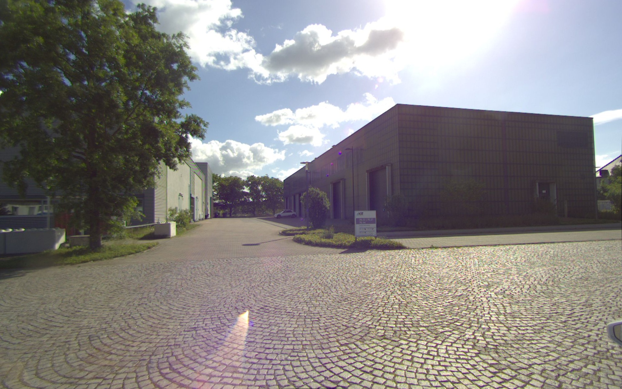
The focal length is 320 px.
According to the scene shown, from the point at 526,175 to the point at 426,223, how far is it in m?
17.7

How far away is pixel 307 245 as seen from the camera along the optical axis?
12340 millimetres

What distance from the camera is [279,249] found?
11434mm

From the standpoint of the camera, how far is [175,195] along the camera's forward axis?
3235 centimetres

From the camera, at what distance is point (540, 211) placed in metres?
23.7

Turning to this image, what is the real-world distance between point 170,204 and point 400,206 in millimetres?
20845

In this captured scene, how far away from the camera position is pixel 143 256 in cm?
1060

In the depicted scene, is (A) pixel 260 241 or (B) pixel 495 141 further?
(B) pixel 495 141

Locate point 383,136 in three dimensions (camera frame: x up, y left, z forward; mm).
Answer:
(5640, -6837, 31083)

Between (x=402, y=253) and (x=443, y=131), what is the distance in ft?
74.7

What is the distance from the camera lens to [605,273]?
7000 millimetres

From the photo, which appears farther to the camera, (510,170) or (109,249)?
(510,170)

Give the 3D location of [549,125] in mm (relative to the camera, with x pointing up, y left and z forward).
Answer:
(6870, -23804, 32200)

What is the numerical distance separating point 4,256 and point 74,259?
346cm

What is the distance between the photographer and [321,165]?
52.7 m

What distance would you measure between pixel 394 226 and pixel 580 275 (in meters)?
13.6

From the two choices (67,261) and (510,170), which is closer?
(67,261)

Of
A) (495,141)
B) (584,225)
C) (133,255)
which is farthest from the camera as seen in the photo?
(495,141)

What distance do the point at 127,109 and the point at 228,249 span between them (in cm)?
556

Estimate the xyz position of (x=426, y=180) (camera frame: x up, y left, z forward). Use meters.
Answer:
(1.39, -10.21, 28.86)

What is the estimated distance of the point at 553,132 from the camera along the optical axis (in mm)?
32852

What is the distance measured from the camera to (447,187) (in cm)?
2375

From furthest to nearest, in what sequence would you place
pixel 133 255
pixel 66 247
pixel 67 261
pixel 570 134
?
pixel 570 134, pixel 66 247, pixel 133 255, pixel 67 261
